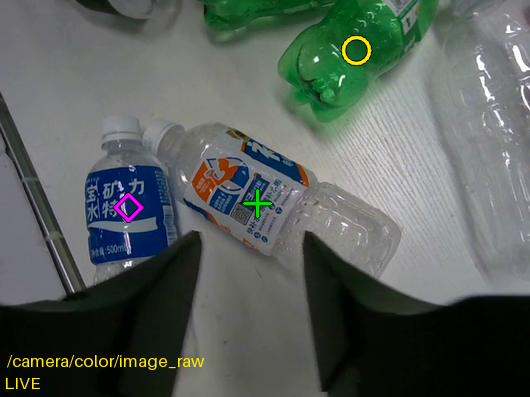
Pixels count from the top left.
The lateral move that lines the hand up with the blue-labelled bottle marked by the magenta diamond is 92 millimetres to the left.
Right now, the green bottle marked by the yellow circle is 145 millimetres from the gripper tips.
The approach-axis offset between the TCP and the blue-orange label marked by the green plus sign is 51 millimetres.
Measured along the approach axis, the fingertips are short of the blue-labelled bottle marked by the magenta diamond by 62 millimetres.
